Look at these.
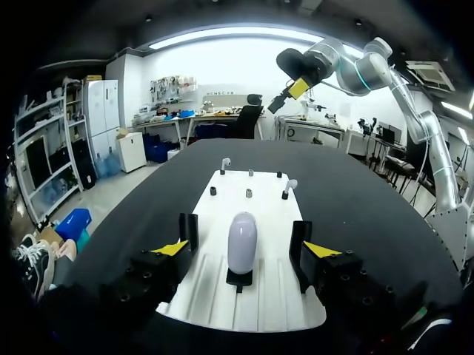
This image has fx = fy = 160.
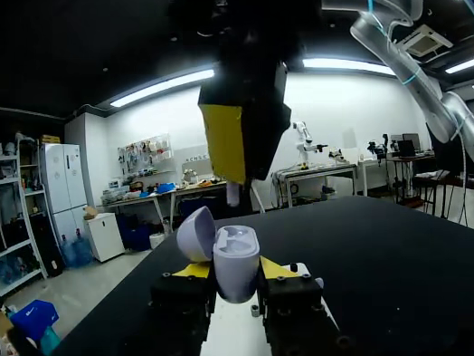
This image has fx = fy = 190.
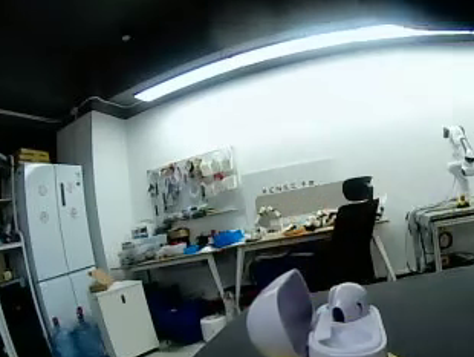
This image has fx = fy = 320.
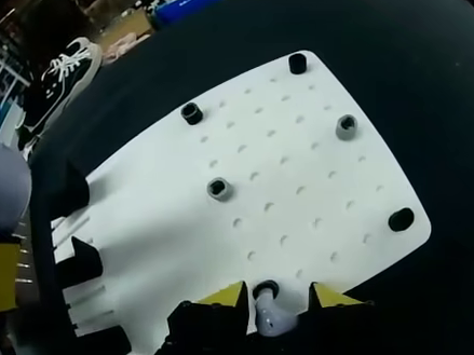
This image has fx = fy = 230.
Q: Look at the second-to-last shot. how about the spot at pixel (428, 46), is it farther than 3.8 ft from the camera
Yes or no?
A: Yes
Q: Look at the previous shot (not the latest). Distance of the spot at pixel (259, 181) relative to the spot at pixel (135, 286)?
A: 5.1 ft
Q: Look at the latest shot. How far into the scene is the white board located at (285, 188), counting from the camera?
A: 0.4 ft
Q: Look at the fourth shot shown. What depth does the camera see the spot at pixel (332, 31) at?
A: 0.5 ft
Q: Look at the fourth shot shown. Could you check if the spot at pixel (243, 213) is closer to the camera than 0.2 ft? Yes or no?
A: No
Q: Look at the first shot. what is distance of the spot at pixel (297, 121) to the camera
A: 6.8 ft
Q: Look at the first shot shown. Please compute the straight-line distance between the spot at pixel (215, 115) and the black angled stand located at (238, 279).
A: 8.9 ft
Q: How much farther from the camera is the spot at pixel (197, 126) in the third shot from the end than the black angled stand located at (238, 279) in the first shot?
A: 9.8 ft
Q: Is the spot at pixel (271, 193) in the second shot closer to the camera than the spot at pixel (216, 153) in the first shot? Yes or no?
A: No
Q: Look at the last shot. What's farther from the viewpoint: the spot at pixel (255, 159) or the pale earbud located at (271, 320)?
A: The spot at pixel (255, 159)
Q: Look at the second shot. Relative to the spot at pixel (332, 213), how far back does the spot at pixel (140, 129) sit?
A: 8.8 ft
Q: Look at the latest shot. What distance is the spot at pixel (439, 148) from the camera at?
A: 0.4 ft
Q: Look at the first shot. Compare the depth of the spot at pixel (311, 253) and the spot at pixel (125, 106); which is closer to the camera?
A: The spot at pixel (311, 253)
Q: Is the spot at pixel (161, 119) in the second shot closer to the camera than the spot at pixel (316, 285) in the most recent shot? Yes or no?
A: No
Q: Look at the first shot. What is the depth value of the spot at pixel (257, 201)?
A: 0.8 ft
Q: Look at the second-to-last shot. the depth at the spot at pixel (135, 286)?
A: 8.5 ft
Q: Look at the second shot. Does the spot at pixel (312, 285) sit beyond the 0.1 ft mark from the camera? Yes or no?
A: Yes
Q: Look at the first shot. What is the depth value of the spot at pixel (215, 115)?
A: 8.0 ft
